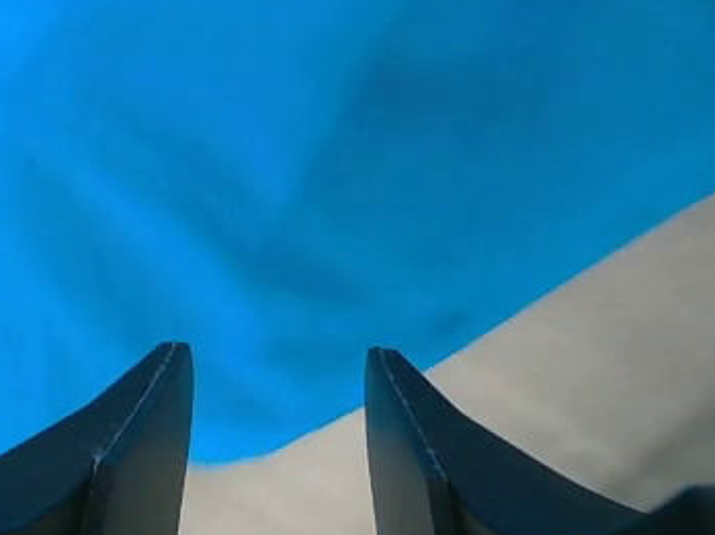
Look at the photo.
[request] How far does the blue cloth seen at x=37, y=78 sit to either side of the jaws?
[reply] 56 mm to the left
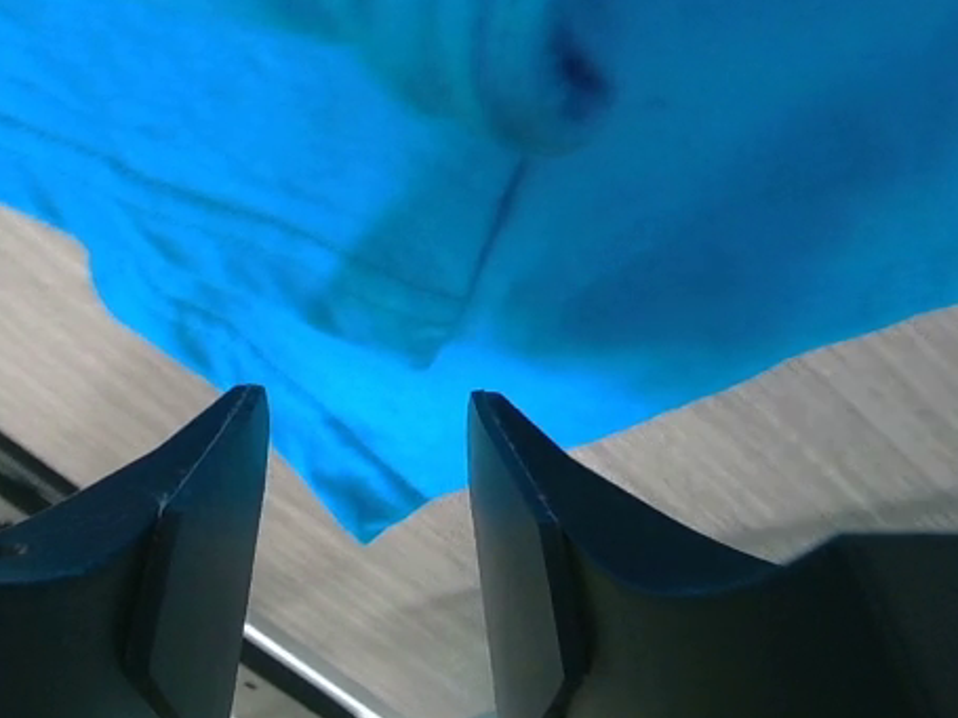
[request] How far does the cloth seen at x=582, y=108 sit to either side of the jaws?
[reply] 32 mm to the right
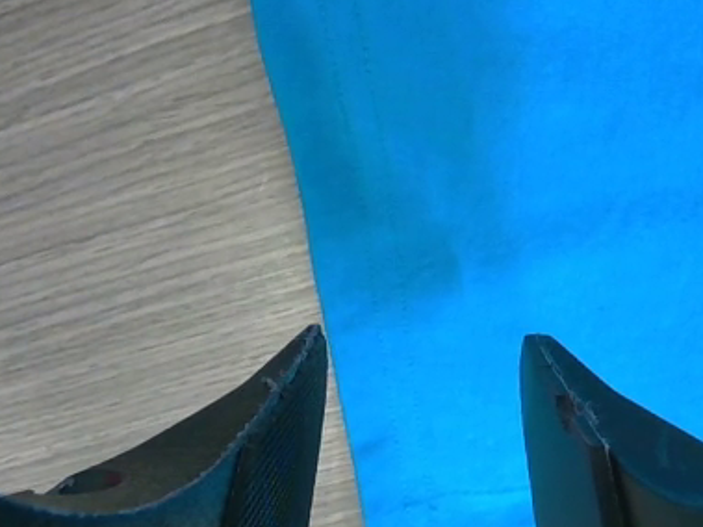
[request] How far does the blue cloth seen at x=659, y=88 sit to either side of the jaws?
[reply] 51 mm to the right
